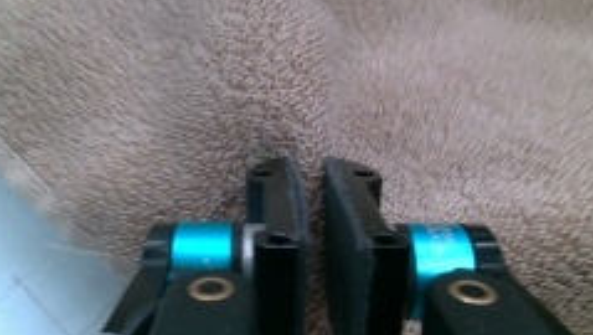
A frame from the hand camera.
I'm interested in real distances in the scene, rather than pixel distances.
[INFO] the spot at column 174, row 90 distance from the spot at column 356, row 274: 70 millimetres.
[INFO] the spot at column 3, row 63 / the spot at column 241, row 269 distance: 92 millimetres.
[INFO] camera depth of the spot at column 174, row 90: 129 millimetres.
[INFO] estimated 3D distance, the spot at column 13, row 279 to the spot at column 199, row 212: 65 millimetres.
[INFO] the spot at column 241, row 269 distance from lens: 82 millimetres.
